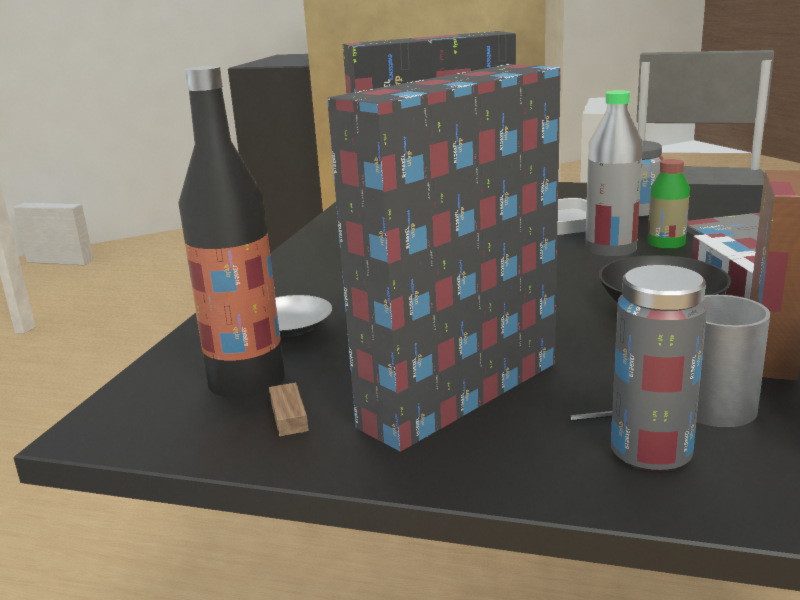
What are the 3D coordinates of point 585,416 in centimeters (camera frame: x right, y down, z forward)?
(16.1, 10.1, 70.5)

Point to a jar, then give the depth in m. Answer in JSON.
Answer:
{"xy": [658, 366], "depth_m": 0.590}

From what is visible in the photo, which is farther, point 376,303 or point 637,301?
point 376,303

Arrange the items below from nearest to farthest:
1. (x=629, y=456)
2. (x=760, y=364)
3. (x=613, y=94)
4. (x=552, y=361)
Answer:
1. (x=629, y=456)
2. (x=760, y=364)
3. (x=552, y=361)
4. (x=613, y=94)

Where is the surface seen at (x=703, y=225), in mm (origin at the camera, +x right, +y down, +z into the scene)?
(430, -105, 1153)

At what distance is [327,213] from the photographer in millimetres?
1352

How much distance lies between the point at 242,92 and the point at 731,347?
84.96 inches

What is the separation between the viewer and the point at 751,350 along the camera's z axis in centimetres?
65.8

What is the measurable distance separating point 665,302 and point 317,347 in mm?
409

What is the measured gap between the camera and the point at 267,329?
76.9 cm

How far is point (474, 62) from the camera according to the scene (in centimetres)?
96.0

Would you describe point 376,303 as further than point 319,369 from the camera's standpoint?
No

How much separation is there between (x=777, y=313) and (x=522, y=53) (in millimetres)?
1470

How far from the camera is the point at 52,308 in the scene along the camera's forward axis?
10.514 ft

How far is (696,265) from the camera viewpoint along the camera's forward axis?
94.2 cm

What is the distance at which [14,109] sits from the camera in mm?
3647

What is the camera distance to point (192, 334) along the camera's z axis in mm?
923

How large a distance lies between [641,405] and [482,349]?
15.8cm
